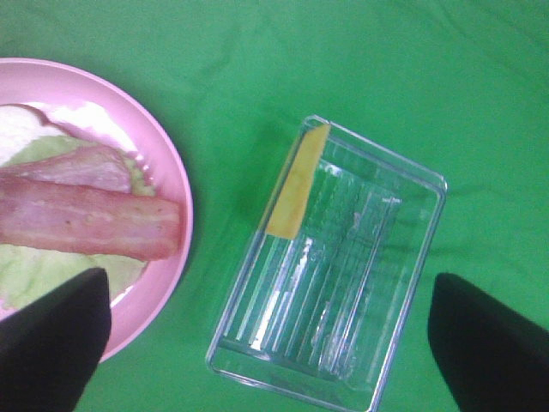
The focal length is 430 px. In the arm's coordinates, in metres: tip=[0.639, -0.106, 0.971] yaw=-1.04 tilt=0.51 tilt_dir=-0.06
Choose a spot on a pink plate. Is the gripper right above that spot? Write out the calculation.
Pink plate: at (77, 100)
Going straight down, the gripper lands at: (187, 248)
Offset right in the image ≈ -0.074 m
Offset up in the image ≈ 0.103 m
Image right, in the arm's axes = (cos(yaw), sin(yaw)) = (cos(-1.04), sin(-1.04)) = (0.506, -0.862)
Image up, in the arm's axes = (-sin(yaw), cos(yaw)) = (0.862, 0.506)
Move = offset right × image right + offset up × image up = -0.074 × (0.506, -0.862) + 0.103 × (0.862, 0.506) = (0.051, 0.116) m
Target = tip + move = (0.639, -0.106) + (0.051, 0.116) = (0.690, 0.010) m
Distance to move = √(0.051² + 0.116²) = 0.127 m
Lined up (within 0.02 m)? 0.127 ≥ 0.02, so no
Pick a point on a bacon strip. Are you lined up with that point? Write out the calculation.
Bacon strip: at (45, 215)
Going straight down, the gripper lands at: (187, 248)
Offset right in the image ≈ -0.089 m
Offset up in the image ≈ 0.023 m
Image right, in the arm's axes = (cos(yaw), sin(yaw)) = (cos(-1.04), sin(-1.04)) = (0.506, -0.862)
Image up, in the arm's axes = (-sin(yaw), cos(yaw)) = (0.862, 0.506)
Move = offset right × image right + offset up × image up = -0.089 × (0.506, -0.862) + 0.023 × (0.862, 0.506) = (-0.025, 0.088) m
Target = tip + move = (0.639, -0.106) + (-0.025, 0.088) = (0.614, -0.018) m
Distance to move = √((-0.025)² + 0.088²) = 0.091 m
Lined up (within 0.02 m)? 0.091 ≥ 0.02, so no
